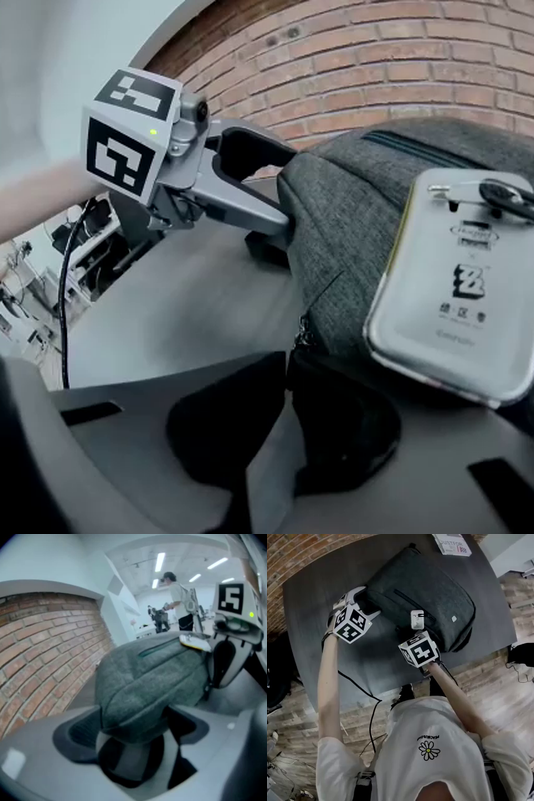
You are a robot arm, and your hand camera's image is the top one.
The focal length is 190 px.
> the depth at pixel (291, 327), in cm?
18.2 centimeters
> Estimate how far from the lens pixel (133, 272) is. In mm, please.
428 millimeters
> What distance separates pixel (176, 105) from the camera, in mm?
110 millimeters
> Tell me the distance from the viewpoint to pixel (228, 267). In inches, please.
11.7 inches
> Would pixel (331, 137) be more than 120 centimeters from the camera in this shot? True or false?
false
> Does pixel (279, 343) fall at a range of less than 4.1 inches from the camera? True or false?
false
